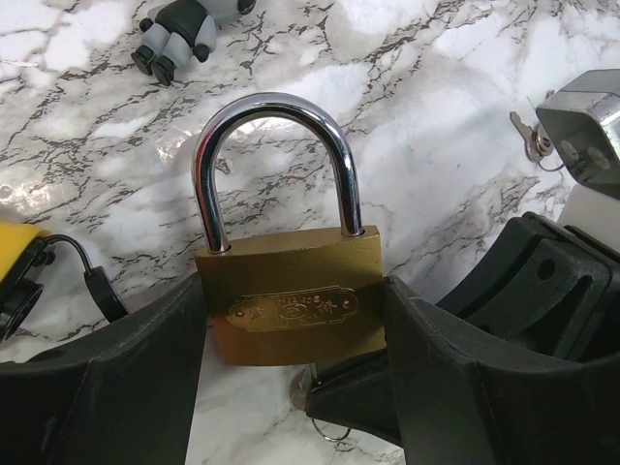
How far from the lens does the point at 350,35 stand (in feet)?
0.576

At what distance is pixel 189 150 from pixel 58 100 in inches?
1.77

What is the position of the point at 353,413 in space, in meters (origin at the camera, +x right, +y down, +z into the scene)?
(0.018, 0.076, 0.164)

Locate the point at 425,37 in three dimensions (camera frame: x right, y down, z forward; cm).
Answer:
(5.9, -10.4, 19.6)

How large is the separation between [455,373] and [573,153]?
121 mm

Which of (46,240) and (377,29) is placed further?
(377,29)

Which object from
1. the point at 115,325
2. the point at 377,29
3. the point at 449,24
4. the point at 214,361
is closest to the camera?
the point at 115,325

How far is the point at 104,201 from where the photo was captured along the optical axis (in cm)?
13.6

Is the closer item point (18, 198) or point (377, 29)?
point (18, 198)

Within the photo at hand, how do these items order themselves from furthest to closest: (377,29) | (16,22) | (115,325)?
(377,29) > (16,22) > (115,325)

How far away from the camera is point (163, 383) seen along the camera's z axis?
3.88 inches

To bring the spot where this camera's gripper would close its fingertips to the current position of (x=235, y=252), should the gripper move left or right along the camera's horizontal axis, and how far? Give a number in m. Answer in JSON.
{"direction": "left", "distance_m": 0.021}

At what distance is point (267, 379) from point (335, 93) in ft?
0.440

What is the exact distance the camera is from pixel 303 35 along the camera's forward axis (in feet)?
0.542

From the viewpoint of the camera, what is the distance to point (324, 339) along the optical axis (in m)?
0.145

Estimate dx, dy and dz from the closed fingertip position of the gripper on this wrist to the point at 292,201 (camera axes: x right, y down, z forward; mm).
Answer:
(-3, -34, 20)

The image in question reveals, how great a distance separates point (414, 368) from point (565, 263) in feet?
0.214

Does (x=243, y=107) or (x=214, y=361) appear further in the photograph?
(x=214, y=361)

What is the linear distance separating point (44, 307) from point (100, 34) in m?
0.097

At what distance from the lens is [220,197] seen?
15.5 cm

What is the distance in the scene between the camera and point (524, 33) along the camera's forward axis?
9.08 inches

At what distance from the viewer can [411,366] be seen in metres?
0.106

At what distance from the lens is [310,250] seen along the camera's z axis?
0.432ft

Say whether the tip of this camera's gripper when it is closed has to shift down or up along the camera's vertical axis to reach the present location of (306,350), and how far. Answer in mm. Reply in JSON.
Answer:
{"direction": "down", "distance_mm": 25}

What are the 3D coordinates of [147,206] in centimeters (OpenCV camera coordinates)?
(-6.2, -1.1, 14.3)

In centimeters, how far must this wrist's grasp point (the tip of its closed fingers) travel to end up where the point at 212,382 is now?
5.7
